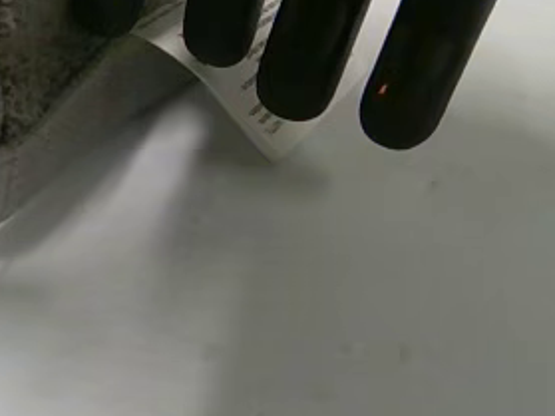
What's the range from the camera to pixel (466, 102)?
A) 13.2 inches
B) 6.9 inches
B

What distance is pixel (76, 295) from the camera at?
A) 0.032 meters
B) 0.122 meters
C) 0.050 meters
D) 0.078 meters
B

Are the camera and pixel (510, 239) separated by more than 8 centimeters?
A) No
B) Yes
B

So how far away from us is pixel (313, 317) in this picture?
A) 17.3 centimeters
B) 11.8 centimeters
B

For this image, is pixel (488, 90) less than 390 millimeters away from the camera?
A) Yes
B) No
A

